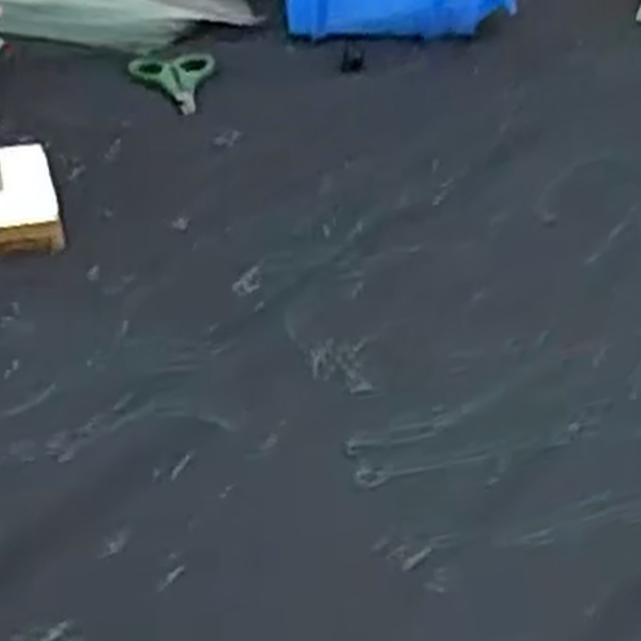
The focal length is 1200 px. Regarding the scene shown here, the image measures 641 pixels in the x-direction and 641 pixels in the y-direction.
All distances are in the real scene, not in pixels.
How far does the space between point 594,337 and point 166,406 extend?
0.651ft

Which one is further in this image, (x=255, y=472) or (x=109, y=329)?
(x=109, y=329)

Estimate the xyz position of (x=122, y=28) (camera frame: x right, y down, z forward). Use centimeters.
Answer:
(-15.2, -22.4, 92.8)

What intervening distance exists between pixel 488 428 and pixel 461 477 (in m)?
0.031

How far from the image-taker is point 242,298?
58.6 cm

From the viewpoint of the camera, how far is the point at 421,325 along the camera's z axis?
56.0 centimetres

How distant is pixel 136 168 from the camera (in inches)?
28.22

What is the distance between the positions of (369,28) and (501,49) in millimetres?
101

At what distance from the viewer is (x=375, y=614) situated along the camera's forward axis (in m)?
0.421

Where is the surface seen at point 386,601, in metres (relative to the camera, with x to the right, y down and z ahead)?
(0.024, 0.100, 0.425)

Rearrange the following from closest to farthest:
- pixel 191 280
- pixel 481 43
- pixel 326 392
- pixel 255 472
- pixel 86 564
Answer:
pixel 86 564
pixel 255 472
pixel 326 392
pixel 191 280
pixel 481 43

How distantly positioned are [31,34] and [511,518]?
0.637m

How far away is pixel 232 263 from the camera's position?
61.2 cm

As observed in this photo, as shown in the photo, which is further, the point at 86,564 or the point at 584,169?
the point at 584,169

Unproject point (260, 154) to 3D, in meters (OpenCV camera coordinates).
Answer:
(-0.036, -0.101, 0.732)

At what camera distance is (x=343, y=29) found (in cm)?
90.4

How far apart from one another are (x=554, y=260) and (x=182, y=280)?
190mm

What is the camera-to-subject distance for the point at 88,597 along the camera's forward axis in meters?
0.420

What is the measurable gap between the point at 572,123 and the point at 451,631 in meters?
0.437

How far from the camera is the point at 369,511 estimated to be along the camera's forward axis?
464mm

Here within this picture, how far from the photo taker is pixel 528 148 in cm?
73.1

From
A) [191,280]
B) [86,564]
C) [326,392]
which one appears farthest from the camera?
[191,280]

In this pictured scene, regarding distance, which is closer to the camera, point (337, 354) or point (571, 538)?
point (571, 538)
